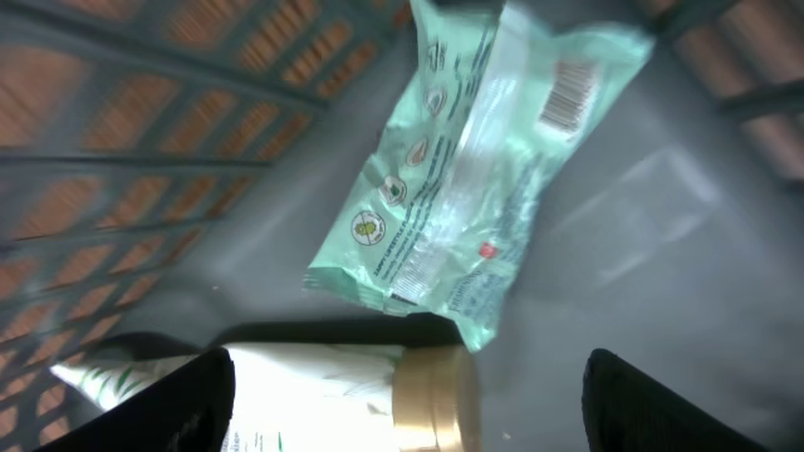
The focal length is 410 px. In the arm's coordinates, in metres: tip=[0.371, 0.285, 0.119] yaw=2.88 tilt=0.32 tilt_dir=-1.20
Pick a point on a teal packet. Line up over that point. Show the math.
Teal packet: pixel (461, 220)
Spot straight below the gripper: (433, 284)
Offset right in the picture ~ 0.010 m
Offset up in the picture ~ 0.025 m
Picture right, in the arm's axes = (cos(yaw), sin(yaw)) = (cos(2.88), sin(2.88)) = (-0.966, 0.259)
Picture up, in the arm's axes = (-sin(yaw), cos(yaw)) = (-0.259, -0.966)
Move = offset right * picture right + offset up * picture up = 0.010 * (-0.966, 0.259) + 0.025 * (-0.259, -0.966) = (-0.016, -0.022) m
Goal = tip + move = (0.371, 0.285) + (-0.016, -0.022) = (0.355, 0.263) m
Distance to move = sqrt((-0.016)**2 + (-0.022)**2) = 0.027 m
Lined up before the move (within 0.02 m)? 0.027 >= 0.02, so no
